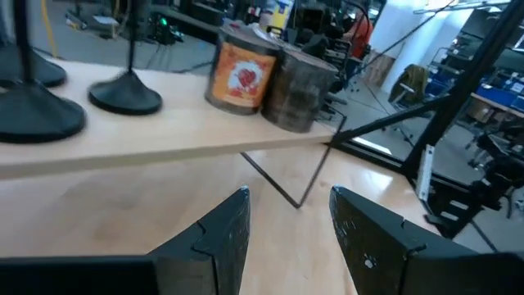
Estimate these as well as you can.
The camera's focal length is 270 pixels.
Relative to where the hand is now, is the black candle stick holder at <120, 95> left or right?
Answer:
left
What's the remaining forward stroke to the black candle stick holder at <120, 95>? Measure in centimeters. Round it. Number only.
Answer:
15
